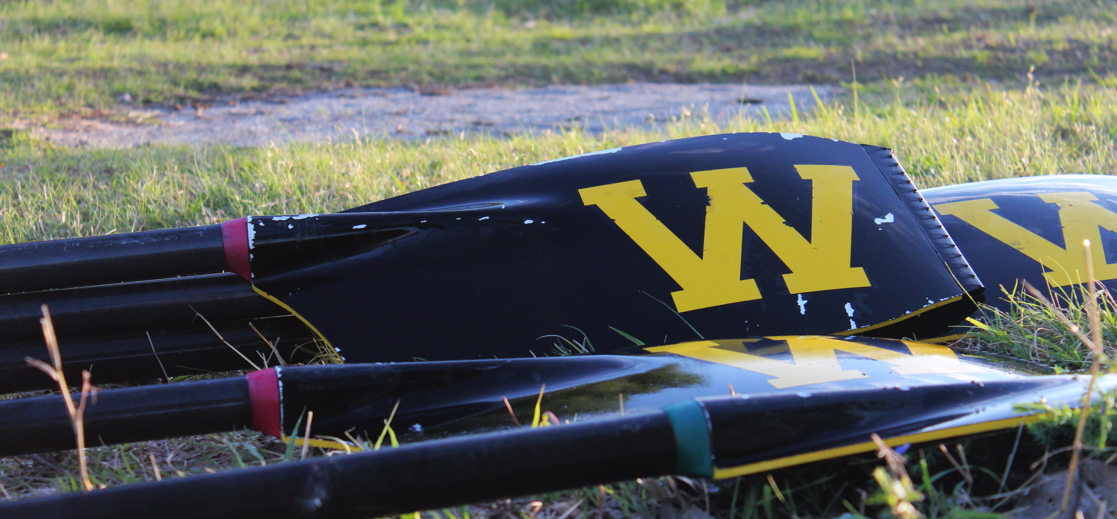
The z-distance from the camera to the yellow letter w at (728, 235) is 60.2 cm.
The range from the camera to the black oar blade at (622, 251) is 59.9 cm.
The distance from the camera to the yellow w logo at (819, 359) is 49.5 cm.
